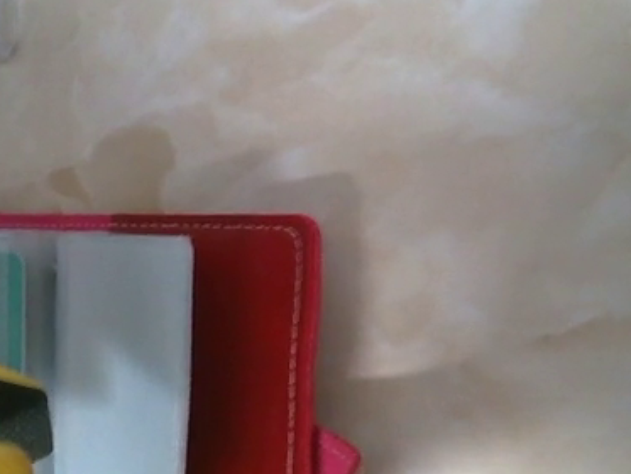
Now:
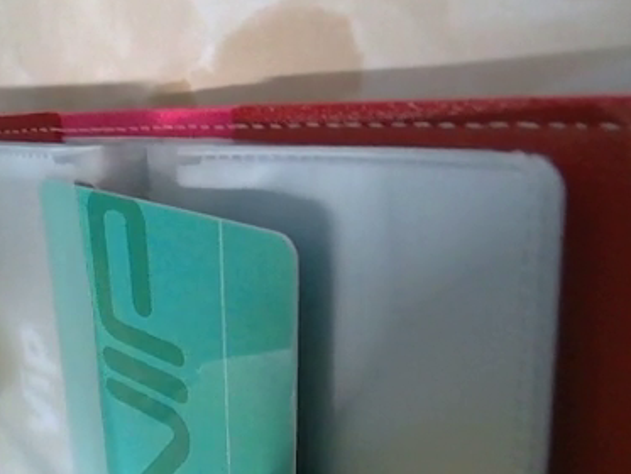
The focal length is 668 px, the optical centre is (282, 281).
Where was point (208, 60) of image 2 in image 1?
[88, 154]
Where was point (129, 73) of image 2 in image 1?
[33, 164]
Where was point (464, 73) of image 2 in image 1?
[226, 157]
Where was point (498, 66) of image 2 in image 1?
[241, 153]
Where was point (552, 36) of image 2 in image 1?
[263, 138]
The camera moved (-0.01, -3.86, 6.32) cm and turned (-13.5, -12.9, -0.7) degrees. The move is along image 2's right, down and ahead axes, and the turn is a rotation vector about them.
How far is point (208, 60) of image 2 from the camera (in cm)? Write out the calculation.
Same point in image 1: (88, 154)
Lens distortion: small
Without the rotation = (88, 154) rotated by (13.5, 12.9, 0.7) degrees = (238, -13)
Parallax in y = -13 − 60 = -73 px
Pixels from centre = -13 − 281 = -294 px
Depth = (focal length × move down − pixels from centre × move ahead) ÷ parallax = (668 × (-3.86) − (-294) × 6.32) ÷ (-73) = (-2578.48 − (-1858.08)) ÷ (-73) = -720.4 ÷ (-73) = 9.9 cm
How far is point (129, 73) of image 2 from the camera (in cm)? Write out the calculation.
Same point in image 1: (33, 164)
Lens distortion: small
Without the rotation = (33, 164) rotated by (13.5, 12.9, 0.7) degrees = (185, 1)
Parallax in y = 1 − 73 = -72 px
Pixels from centre = 1 − 281 = -280 px
Depth = (focal length × move down − pixels from centre × move ahead) ÷ parallax = (668 × (-3.86) − (-280) × 6.32) ÷ (-72) = (-2578.48 − (-1769.6)) ÷ (-72) = -808.88 ÷ (-72) = 11.2 cm
